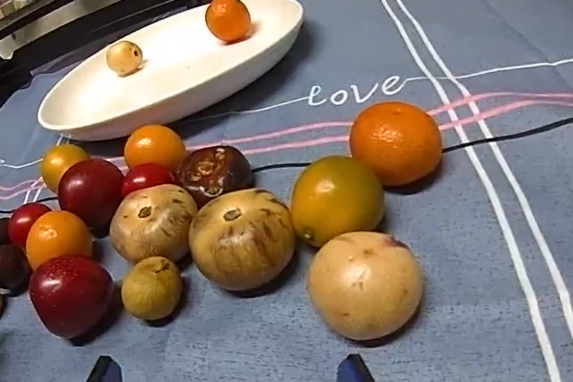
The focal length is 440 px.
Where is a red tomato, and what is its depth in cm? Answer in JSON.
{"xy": [148, 174], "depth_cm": 23.7}
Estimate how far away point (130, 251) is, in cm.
20.4
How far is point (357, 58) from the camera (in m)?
0.294
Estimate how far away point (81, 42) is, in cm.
55.1
